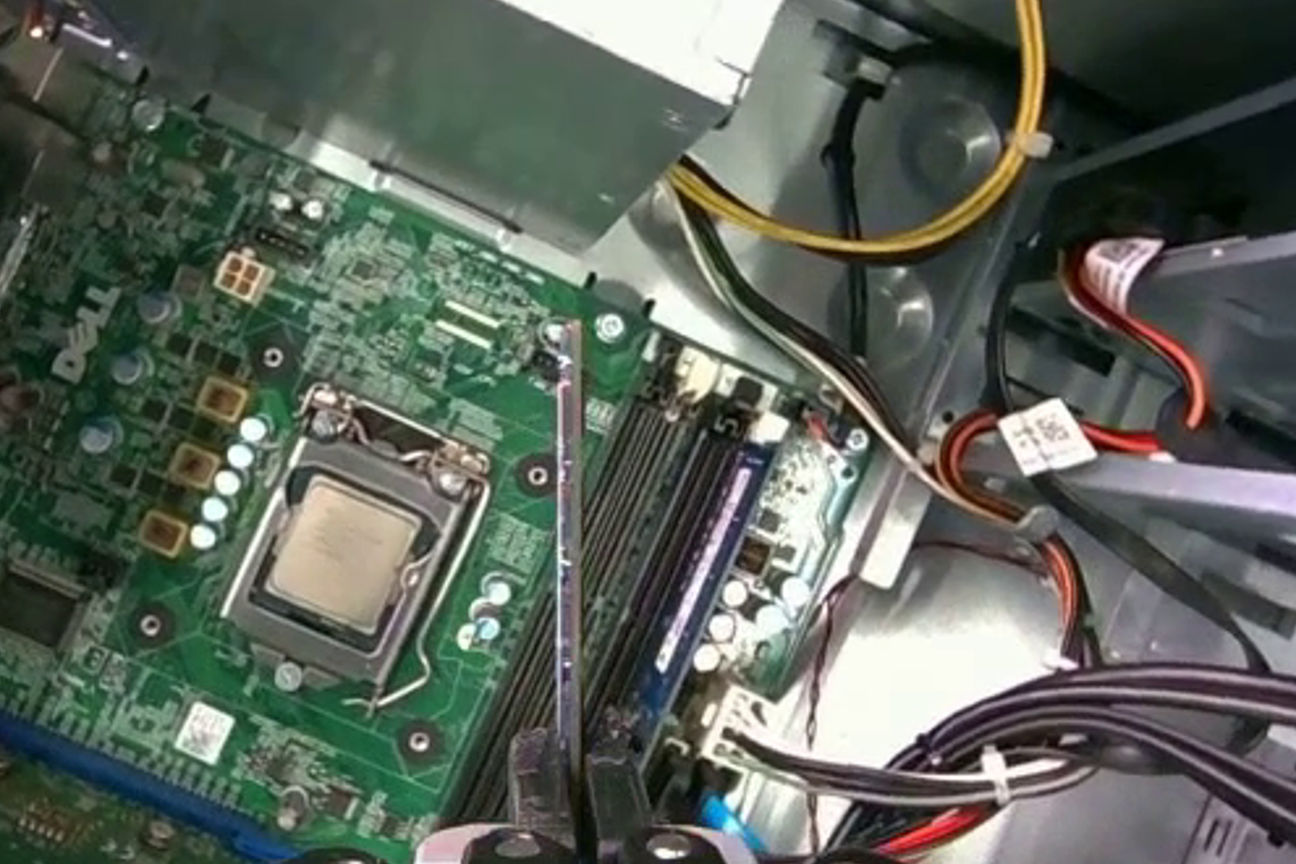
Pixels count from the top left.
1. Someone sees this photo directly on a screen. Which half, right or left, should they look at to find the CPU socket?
left
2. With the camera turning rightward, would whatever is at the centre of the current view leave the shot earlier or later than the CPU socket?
later
